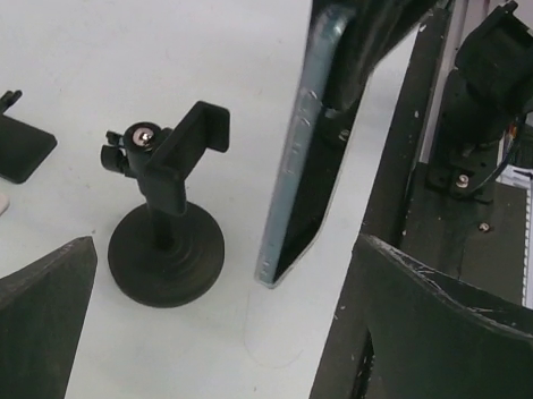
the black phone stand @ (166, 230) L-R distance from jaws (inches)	left 2.1
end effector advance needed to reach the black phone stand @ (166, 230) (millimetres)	150
